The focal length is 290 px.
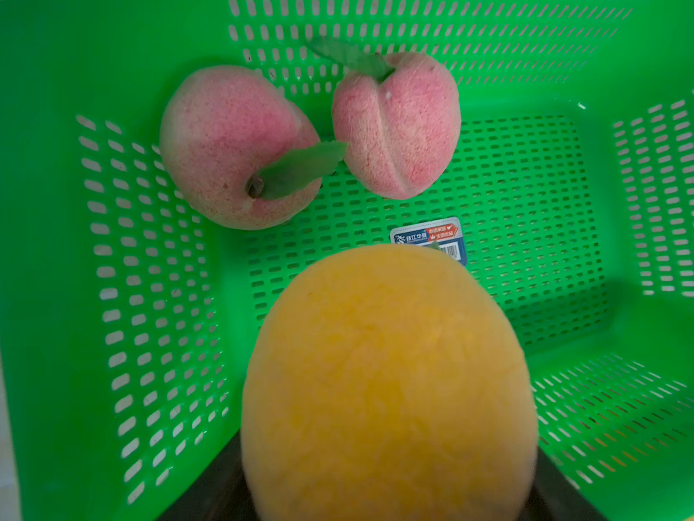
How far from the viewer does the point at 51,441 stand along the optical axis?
3.63 inches

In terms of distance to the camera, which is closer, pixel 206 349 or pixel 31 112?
pixel 31 112

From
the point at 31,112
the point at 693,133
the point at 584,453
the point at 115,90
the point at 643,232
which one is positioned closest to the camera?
the point at 31,112

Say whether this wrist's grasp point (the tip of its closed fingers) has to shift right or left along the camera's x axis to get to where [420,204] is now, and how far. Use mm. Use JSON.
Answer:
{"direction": "right", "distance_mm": 44}

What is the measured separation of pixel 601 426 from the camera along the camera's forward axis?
0.160 metres

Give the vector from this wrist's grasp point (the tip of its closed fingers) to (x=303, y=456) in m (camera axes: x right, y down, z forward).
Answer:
(-0.017, -0.016, -0.044)

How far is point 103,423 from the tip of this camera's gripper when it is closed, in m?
0.088

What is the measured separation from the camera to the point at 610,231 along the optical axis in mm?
224

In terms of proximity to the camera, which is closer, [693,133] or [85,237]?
[85,237]

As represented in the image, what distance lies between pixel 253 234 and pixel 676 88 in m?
0.299

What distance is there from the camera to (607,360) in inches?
8.32

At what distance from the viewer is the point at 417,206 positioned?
0.202 meters

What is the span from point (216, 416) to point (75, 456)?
0.066 metres

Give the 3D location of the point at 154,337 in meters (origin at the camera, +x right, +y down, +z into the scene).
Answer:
(-0.076, 0.029, 0.126)

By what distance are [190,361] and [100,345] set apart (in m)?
0.044

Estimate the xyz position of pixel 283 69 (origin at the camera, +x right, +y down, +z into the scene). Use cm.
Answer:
(-3.2, -9.3, 15.3)

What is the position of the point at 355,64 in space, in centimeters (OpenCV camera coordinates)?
(0.4, -8.3, 13.0)

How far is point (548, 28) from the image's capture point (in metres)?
0.161

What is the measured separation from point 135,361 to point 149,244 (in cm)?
4.4

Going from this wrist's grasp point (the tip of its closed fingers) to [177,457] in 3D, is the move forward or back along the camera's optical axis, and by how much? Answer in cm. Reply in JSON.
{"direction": "forward", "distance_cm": 3.3}

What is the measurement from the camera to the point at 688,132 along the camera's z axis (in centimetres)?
17.4

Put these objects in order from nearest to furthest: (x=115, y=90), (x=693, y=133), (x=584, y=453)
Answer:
(x=115, y=90), (x=584, y=453), (x=693, y=133)

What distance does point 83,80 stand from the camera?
0.350ft

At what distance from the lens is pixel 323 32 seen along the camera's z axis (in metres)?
0.139

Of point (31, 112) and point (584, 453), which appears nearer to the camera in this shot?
point (31, 112)

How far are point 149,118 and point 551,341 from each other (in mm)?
282

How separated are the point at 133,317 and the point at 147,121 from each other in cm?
7.7
